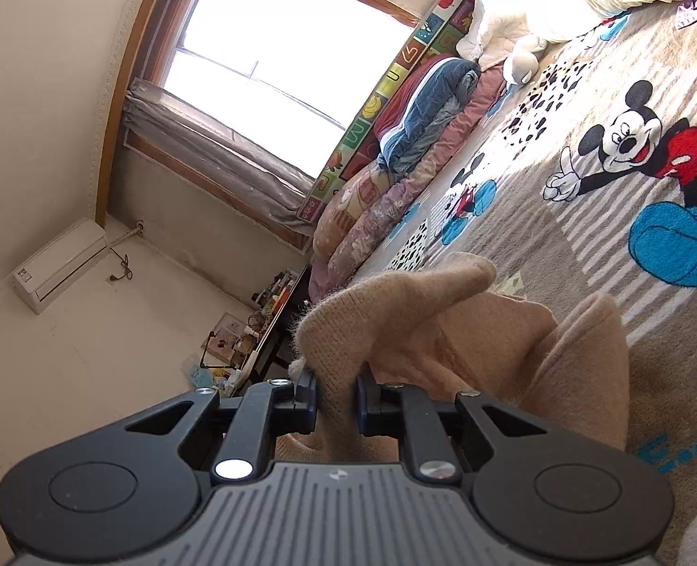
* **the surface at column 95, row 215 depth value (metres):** 2.2
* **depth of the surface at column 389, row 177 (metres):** 1.4
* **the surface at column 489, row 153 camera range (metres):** 0.8
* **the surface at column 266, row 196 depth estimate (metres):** 1.9
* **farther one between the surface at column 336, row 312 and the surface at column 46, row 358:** surface at column 46, row 358
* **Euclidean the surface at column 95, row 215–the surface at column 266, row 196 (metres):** 1.6
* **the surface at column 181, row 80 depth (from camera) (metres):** 1.7
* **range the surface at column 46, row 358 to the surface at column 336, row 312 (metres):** 2.3
